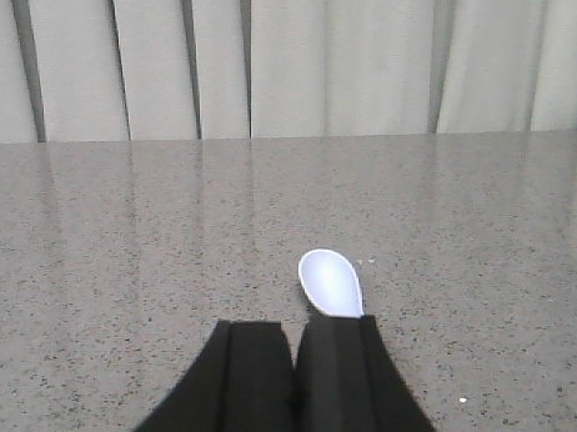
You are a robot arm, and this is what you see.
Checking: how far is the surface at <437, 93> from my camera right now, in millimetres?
around 769 millimetres
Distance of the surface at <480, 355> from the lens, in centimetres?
around 33.9 centimetres
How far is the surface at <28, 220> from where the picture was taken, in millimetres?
around 509 millimetres
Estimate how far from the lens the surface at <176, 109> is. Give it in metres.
around 0.726 metres
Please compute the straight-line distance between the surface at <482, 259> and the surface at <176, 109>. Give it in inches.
around 16.5 inches
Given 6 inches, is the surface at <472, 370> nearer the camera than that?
no
